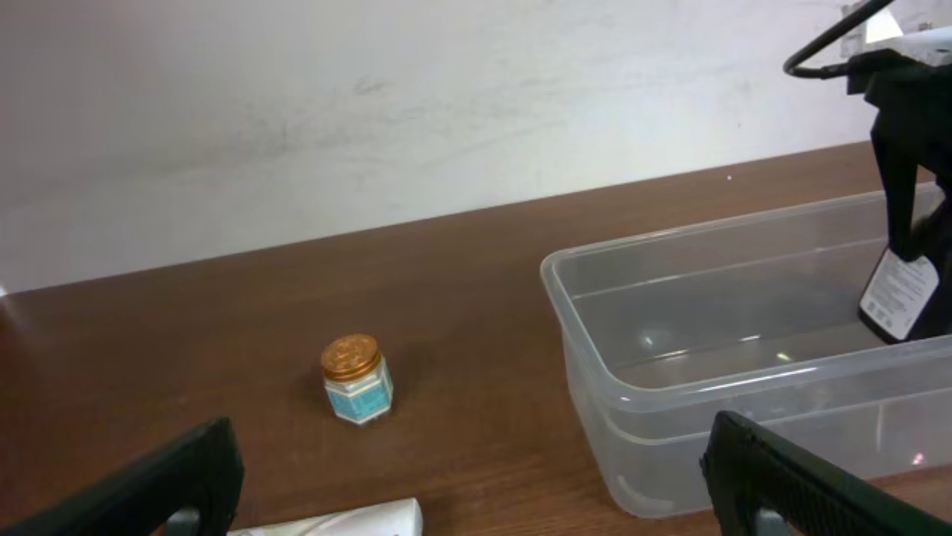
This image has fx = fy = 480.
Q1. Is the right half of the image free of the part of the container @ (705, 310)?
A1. no

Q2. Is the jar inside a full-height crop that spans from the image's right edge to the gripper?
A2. no

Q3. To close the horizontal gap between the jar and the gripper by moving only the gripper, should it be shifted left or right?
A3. left

